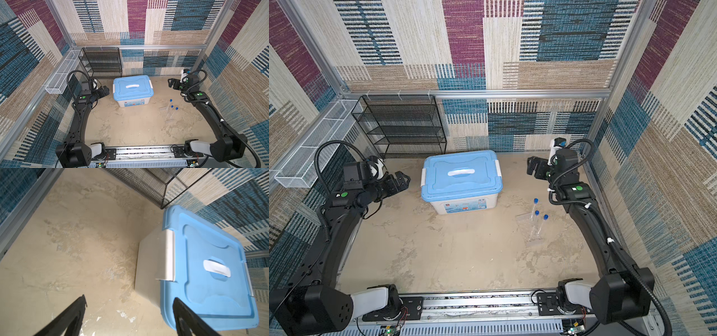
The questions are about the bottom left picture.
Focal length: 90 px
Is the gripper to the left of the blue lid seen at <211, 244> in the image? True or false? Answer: True
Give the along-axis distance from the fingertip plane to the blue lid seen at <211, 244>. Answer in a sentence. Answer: For the fingertips to be even with the blue lid seen at <211, 244>, the arm must advance 16.5 centimeters.
